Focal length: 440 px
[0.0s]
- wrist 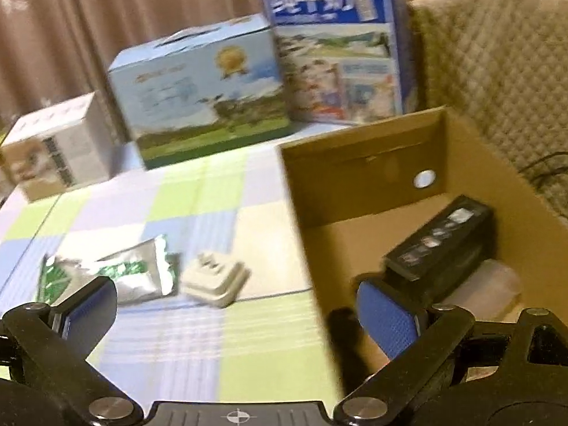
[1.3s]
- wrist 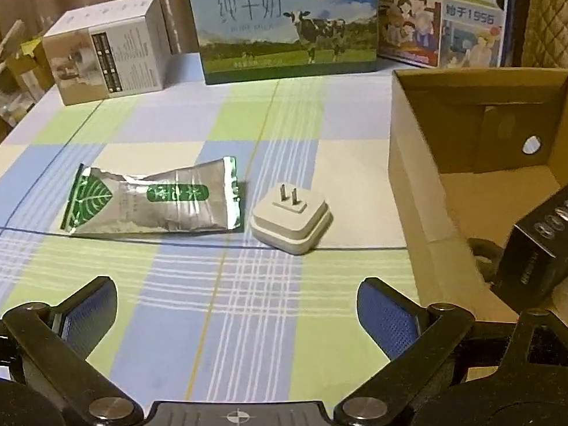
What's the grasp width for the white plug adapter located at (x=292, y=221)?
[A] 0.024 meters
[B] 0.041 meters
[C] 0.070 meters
[C] 0.070 meters
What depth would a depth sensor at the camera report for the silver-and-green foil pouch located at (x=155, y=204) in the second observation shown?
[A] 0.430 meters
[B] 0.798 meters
[A] 0.430 meters
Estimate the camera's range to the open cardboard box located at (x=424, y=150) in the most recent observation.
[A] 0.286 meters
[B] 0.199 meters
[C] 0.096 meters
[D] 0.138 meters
[A] 0.286 meters
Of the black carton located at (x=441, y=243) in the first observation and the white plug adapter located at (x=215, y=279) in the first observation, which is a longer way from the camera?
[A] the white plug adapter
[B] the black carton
[A] the white plug adapter
